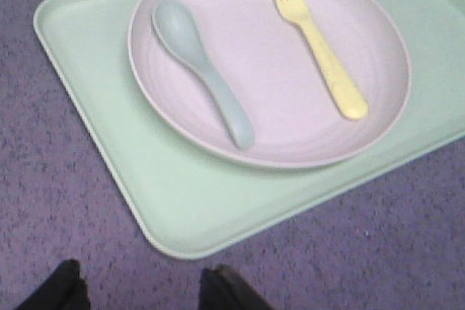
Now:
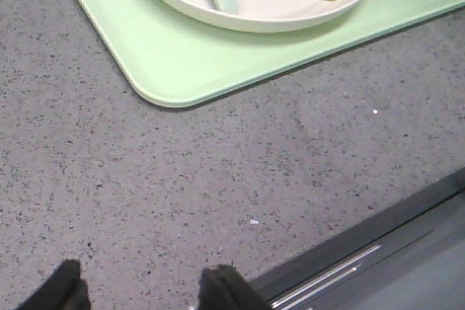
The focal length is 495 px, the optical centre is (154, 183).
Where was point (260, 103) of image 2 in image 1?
[278, 247]
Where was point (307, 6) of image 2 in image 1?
[327, 128]
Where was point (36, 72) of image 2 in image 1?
[43, 213]
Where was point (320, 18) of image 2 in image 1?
[341, 154]
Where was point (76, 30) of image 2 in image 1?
[83, 158]
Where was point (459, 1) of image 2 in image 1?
out of view
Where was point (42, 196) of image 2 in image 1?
out of view
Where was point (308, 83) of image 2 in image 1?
[327, 220]
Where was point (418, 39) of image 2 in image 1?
[443, 160]
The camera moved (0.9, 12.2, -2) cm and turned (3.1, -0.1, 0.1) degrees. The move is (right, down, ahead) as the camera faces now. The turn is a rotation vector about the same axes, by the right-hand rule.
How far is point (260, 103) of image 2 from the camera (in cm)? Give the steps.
In image 1: (278, 247)
Lens distortion: small
Corrected for the turn = (278, 247) rotated by (-3.1, 0.1, -0.1) degrees = (280, 274)
Disparity in y = 274 - 103 = 171 px
Pixels from centre = 274 - 183 = 91 px
Depth = (focal length · move down - pixels from centre · move ahead) / disparity = (495 · 12.2 - 91 · (-2)) / 171 = (6039 - (-182)) / 171 = 6221 / 171 = 36.4 cm
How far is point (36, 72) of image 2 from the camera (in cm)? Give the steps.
In image 1: (43, 213)
Lens distortion: small
Corrected for the turn = (43, 213) rotated by (-3.1, 0.1, -0.1) degrees = (43, 240)
Disparity in y = 240 - 72 = 168 px
Pixels from centre = 240 - 183 = 57 px
Depth = (focal length · move down - pixels from centre · move ahead) / disparity = (495 · 12.2 - 57 · (-2)) / 168 = (6039 - (-114)) / 168 = 6153 / 168 = 36.6 cm
